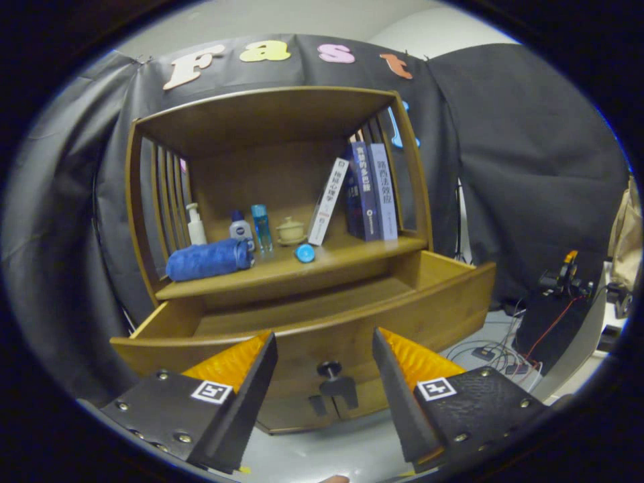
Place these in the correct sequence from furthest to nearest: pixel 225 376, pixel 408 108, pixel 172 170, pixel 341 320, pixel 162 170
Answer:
pixel 408 108, pixel 172 170, pixel 162 170, pixel 341 320, pixel 225 376

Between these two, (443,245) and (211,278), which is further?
(443,245)

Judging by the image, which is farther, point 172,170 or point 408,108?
point 408,108

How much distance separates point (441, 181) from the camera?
91.3 cm

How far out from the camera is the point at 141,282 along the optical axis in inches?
21.94

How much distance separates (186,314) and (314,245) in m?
0.355

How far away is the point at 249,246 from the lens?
1.973ft

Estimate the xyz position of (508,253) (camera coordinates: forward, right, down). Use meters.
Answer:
(0.876, 1.019, 0.062)

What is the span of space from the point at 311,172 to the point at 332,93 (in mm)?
348

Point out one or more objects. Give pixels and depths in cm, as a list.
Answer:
- drawer [322,323]: 20.1 cm
- pump bottle [196,225]: 52.8 cm
- little lidded cup [292,231]: 58.6 cm
- small white-and-blue bottle [240,228]: 58.5 cm
- rolled blue towel [207,259]: 37.0 cm
- bench [356,251]: 42.3 cm

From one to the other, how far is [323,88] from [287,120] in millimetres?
164

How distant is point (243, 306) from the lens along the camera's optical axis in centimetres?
47.7

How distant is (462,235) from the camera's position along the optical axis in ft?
3.774

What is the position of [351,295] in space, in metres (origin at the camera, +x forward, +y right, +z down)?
(0.471, 0.065, 0.137)

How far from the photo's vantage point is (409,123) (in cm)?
37.7

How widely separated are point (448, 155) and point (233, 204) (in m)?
1.052

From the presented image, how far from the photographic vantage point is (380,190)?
462mm

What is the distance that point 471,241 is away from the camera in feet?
3.435
